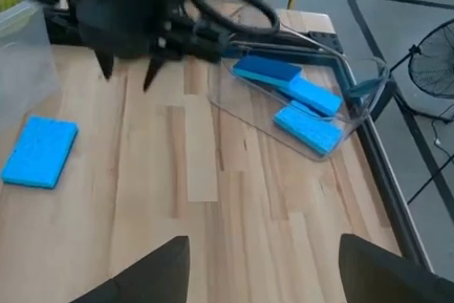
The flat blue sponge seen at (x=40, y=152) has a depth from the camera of 44 cm.
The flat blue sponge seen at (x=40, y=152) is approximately 7 cm in width.
